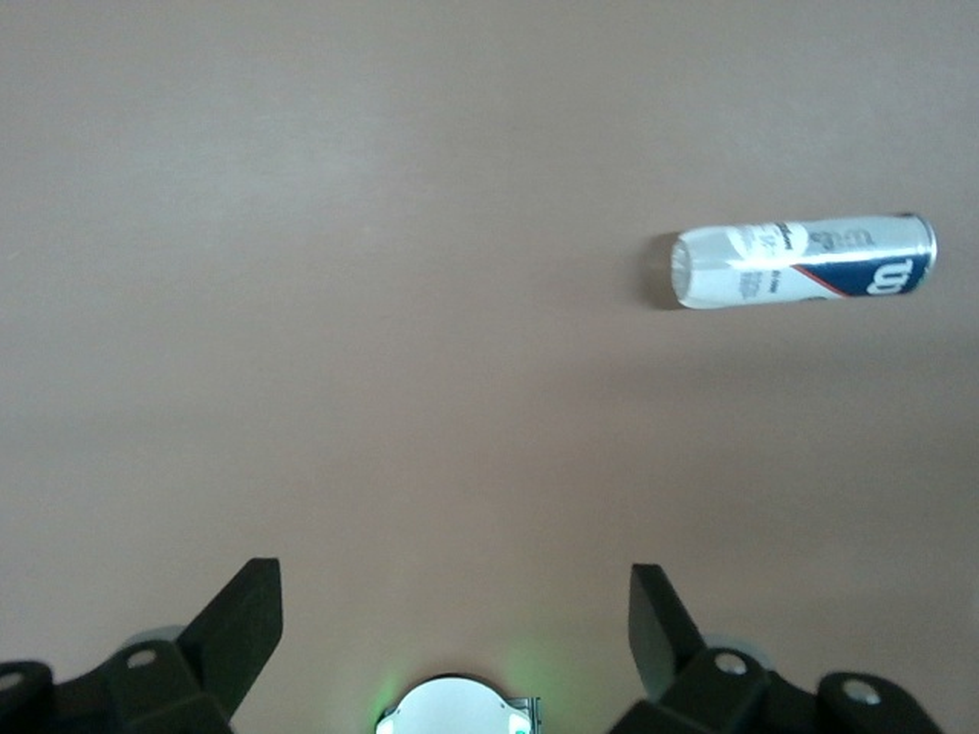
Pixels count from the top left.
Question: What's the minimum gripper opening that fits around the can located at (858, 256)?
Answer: Maybe 6.8 cm.

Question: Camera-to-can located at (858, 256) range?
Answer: I'd estimate 51.2 cm.

